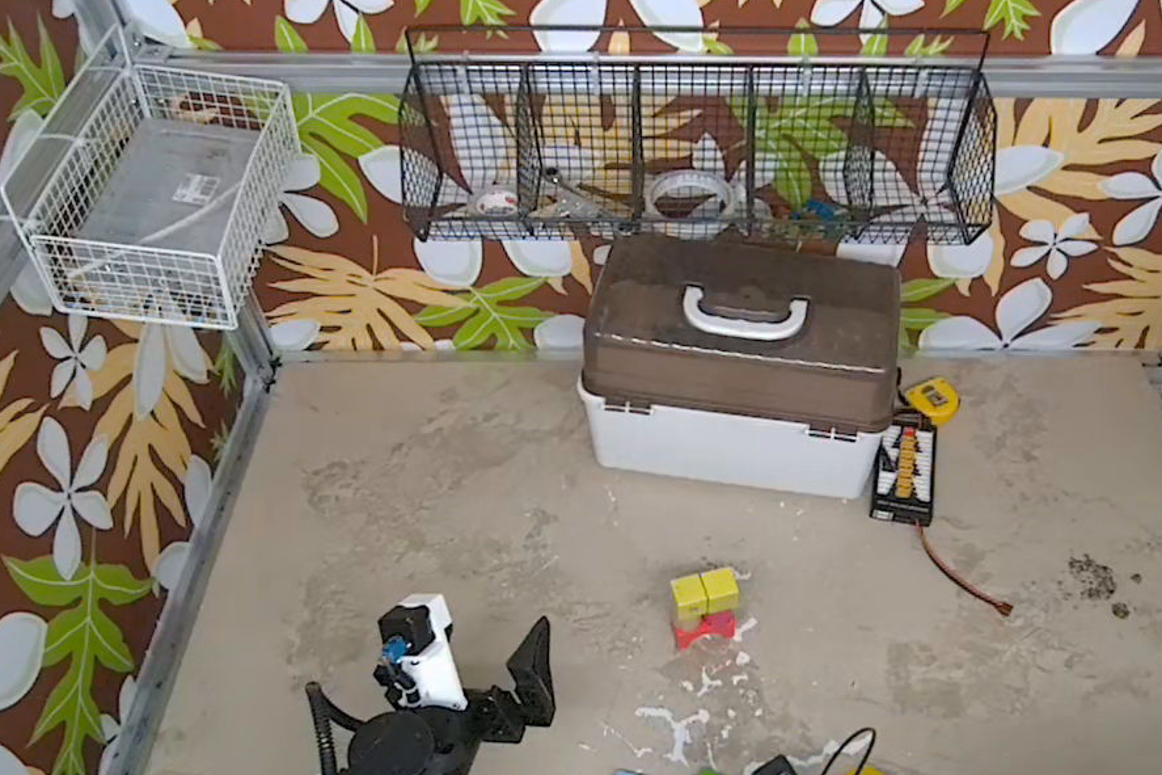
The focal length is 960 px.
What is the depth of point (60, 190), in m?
0.807
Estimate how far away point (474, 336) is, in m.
1.255
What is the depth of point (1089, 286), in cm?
118.8
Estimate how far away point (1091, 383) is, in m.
1.212
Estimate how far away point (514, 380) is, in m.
1.204
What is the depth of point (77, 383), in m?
0.889
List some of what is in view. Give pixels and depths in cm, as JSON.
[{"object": "red wood block", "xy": [710, 623], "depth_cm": 95.5}, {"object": "yellow-green small cube", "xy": [721, 588], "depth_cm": 91.9}, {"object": "black wire basket", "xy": [529, 131], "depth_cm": 98.3}, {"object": "brown lid storage box", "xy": [760, 366], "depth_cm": 93.5}, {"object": "black battery pack", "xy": [901, 466], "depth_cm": 109.5}, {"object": "yellow connector plug", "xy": [934, 397], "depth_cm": 116.1}]
